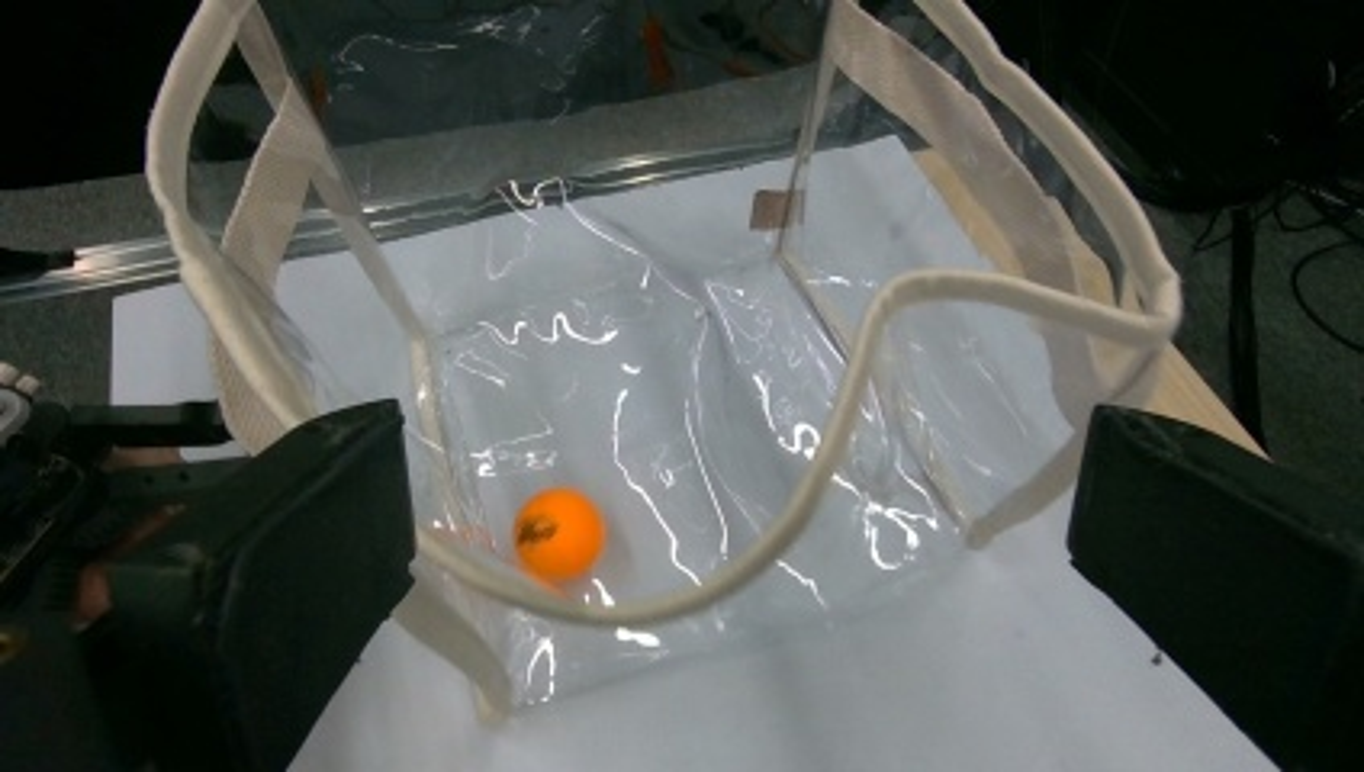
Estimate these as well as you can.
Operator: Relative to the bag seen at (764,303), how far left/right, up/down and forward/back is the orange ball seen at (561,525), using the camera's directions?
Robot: 4 in to the left / 4 in down / 4 in back
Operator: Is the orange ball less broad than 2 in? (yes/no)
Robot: yes
